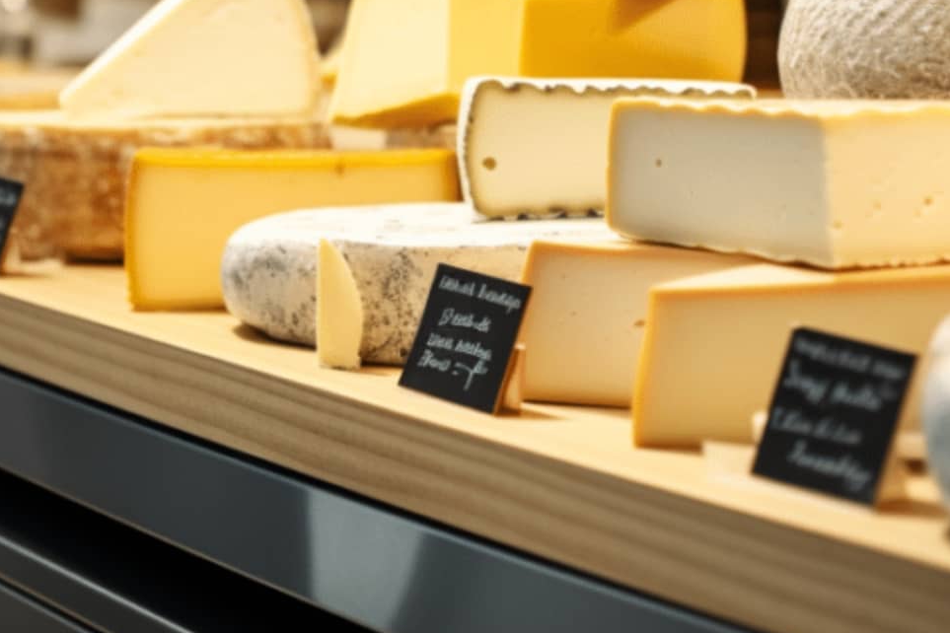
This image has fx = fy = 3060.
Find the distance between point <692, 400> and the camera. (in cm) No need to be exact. That's 137 centimeters.
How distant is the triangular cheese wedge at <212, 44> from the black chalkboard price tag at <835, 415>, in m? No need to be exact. Roughly 0.78 meters.
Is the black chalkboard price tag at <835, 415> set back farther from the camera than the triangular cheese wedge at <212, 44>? No.
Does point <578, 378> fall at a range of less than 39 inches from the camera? No.
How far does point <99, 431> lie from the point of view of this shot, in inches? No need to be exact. About 65 inches.
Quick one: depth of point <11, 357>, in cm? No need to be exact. 174 centimeters.
